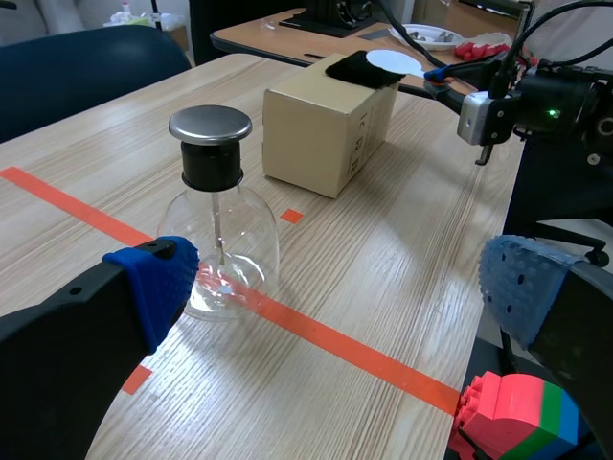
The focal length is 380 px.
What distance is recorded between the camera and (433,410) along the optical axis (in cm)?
25.8

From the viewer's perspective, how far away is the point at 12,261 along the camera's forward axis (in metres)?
0.334

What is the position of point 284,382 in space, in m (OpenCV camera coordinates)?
(-0.018, 0.103, 0.267)

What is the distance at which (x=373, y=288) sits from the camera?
33.7 cm

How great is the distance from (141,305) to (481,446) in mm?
243

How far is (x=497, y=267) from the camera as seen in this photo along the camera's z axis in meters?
0.100

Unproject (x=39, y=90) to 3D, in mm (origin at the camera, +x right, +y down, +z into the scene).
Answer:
(-397, -217, 547)

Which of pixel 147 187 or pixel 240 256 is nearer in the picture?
pixel 240 256

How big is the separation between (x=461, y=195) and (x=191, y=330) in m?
0.341

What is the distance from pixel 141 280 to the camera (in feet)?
0.286

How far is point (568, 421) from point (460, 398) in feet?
0.233

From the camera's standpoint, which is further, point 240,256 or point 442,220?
point 442,220

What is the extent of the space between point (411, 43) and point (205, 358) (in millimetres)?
837

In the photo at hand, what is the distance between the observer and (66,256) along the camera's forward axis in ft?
1.126

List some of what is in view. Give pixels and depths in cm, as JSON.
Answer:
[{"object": "flask", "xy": [225, 253], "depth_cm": 26.4}, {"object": "disc", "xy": [395, 59], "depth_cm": 44.9}, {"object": "black fur cloth", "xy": [359, 70], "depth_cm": 42.4}]

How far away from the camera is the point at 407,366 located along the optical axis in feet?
0.925

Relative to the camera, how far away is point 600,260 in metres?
1.359

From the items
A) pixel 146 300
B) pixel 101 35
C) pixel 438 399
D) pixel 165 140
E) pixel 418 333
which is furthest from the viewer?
pixel 101 35
